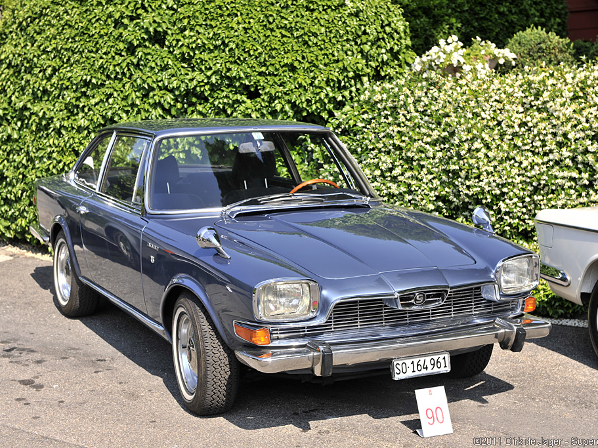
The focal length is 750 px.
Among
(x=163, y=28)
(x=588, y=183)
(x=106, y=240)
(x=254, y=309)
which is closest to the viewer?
(x=254, y=309)

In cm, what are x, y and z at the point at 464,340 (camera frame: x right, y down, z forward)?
(90, 63, 409)

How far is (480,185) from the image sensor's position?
6.85m

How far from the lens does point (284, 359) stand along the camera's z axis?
148 inches

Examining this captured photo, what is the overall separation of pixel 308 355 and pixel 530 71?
5204mm

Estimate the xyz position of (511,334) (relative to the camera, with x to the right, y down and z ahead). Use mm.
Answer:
(1185, 618, 4174)

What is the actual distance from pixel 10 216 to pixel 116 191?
169 inches

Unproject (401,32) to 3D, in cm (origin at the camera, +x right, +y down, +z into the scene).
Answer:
(115, -216, 845)

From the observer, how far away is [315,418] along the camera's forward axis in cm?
438

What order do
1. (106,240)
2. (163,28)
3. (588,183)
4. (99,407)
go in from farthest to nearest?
(163,28) → (588,183) → (106,240) → (99,407)

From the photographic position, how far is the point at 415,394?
179 inches

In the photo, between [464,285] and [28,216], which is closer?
[464,285]

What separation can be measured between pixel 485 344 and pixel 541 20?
10946 mm

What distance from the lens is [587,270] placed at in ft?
17.2

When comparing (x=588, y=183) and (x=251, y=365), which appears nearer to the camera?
(x=251, y=365)

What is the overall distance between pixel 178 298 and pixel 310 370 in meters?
1.01

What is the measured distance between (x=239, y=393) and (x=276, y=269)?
3.87ft

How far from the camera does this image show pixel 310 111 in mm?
8071

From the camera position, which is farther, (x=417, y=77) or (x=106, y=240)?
(x=417, y=77)

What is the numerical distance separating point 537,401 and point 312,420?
4.68 feet

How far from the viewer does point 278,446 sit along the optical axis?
4008mm

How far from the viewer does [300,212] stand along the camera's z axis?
197 inches

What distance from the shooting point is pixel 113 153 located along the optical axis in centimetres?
592
